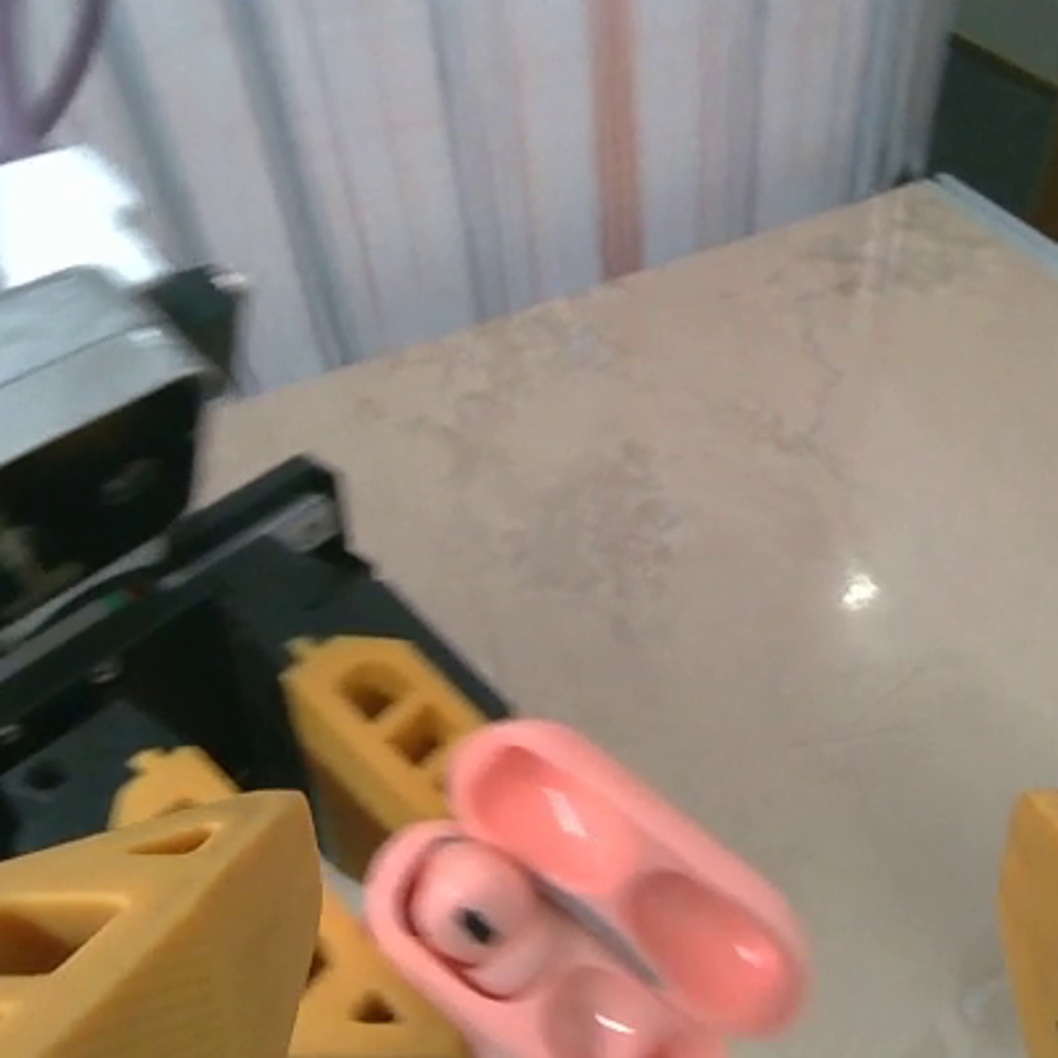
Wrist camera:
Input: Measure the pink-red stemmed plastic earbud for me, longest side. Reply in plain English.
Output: Judging from the image, the pink-red stemmed plastic earbud is about 2.2 centimetres long.
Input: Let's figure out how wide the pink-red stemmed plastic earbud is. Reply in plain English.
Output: Edge to edge, the pink-red stemmed plastic earbud spans 1.6 centimetres.
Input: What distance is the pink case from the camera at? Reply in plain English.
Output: The depth at the pink case is 14.7 centimetres.
